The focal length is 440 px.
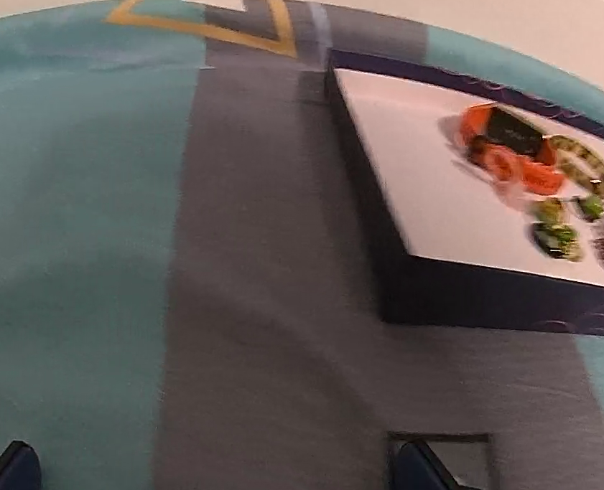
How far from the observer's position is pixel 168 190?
7.16 inches

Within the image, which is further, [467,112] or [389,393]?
[467,112]

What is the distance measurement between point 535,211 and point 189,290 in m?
0.185

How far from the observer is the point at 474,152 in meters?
0.236

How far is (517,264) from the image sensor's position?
0.612 feet

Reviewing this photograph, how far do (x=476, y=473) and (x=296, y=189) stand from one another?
0.439 feet

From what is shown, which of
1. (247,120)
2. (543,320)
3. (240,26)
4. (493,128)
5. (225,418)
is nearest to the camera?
(225,418)

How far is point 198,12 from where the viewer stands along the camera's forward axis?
0.953 feet

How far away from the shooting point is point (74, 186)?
0.579ft

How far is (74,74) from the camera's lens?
0.924 feet

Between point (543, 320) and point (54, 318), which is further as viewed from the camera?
point (543, 320)

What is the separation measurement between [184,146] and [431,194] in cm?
12.2

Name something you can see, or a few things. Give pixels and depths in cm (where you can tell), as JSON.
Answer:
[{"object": "dark blue box", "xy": [535, 300], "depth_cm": 14.5}, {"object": "greenish bangle", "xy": [585, 164]}, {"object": "orange watch band", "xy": [510, 153]}]

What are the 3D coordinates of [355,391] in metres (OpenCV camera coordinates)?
(0.017, 0.043, 0.128)

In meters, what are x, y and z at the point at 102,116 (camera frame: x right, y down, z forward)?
(-0.109, -0.077, 0.227)

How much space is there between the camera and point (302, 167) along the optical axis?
20.7cm

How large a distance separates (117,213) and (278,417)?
105mm

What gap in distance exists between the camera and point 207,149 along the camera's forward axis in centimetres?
20.8
